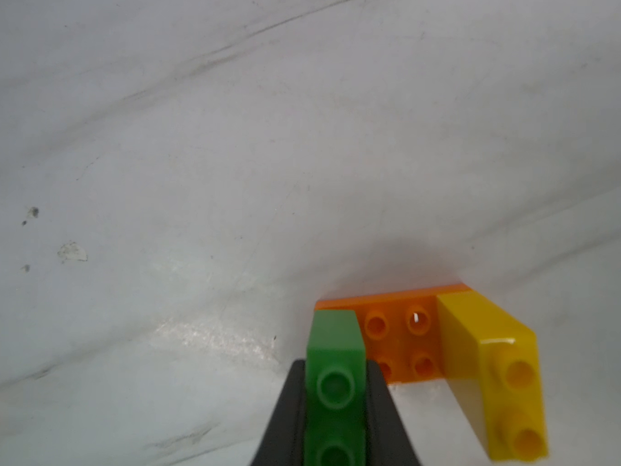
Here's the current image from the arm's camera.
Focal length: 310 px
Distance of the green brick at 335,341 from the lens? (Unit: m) 0.086 metres
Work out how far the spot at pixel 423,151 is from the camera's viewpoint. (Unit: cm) 12.4 centimetres
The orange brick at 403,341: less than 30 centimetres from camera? yes
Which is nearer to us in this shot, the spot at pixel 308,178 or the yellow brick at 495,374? the yellow brick at 495,374
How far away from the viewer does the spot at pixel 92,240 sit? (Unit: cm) 14.2 centimetres
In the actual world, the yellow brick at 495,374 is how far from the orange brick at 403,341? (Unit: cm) 4.0 centimetres
